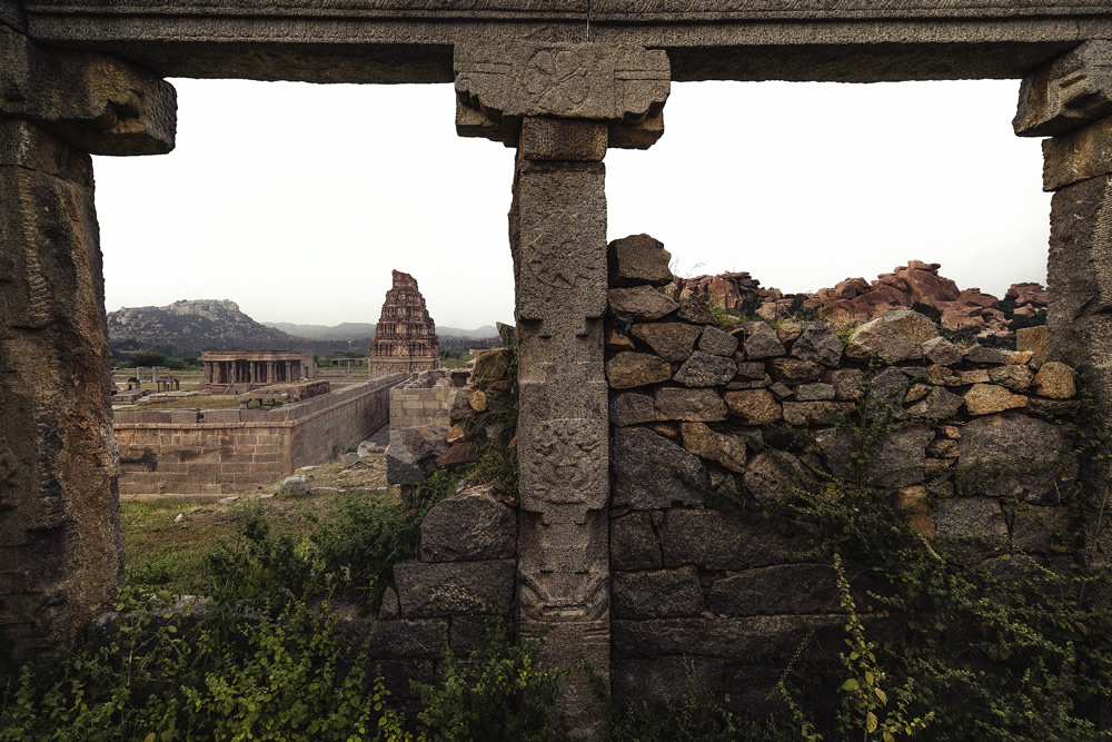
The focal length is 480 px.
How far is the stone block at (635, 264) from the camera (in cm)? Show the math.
Endpoints: (607, 259), (670, 259)
True span ≈ 35.7 cm
Span in pixels = 670 − 607 = 63 px
Depth = focal length × true span ÷ span in pixels = 480 × 35.7 ÷ 63 = 272.0 cm
